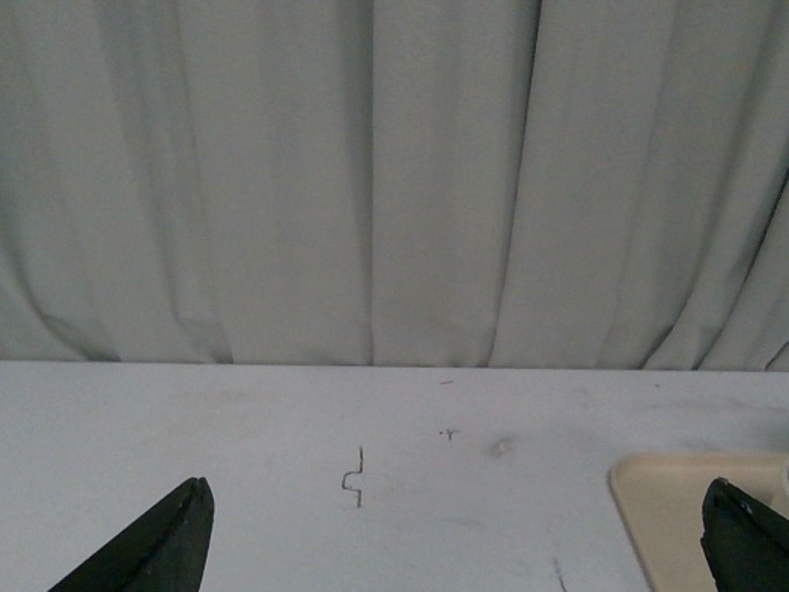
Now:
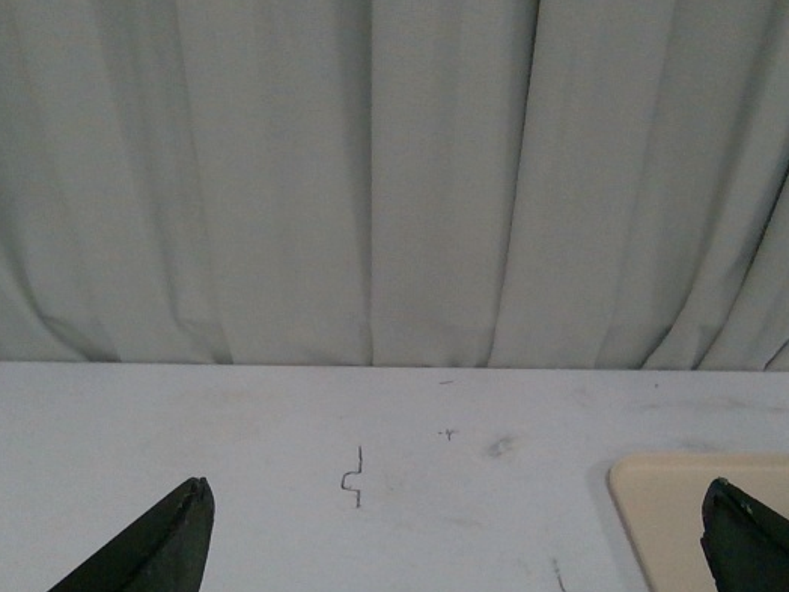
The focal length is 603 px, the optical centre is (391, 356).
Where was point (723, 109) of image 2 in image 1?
[724, 109]
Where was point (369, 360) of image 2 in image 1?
[370, 360]
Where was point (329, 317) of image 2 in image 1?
[329, 316]
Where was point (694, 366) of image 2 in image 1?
[695, 367]
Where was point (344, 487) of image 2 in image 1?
[344, 487]
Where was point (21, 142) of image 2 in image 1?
[22, 141]
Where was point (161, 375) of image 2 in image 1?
[162, 375]
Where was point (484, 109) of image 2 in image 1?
[485, 108]
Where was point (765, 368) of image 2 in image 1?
[766, 368]
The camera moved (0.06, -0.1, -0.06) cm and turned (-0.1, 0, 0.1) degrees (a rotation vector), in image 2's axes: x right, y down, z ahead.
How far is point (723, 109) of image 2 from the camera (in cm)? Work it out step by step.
Same point in image 1: (724, 109)
Lens distortion: small
With the camera's turn undone = (724, 109) rotated by (0.1, 0, -0.1) degrees = (724, 107)
Parallax in y = 107 - 109 = -2 px, too small to triangulate
Estimated depth ≈ 46.3 cm
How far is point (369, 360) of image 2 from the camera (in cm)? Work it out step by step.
Same point in image 1: (370, 360)
Lens distortion: small
With the camera's turn undone = (370, 360) rotated by (0.1, 0, -0.1) degrees = (370, 359)
Parallax in x = 370 - 369 = 1 px, too small to triangulate
Estimated depth ≈ 61.1 cm
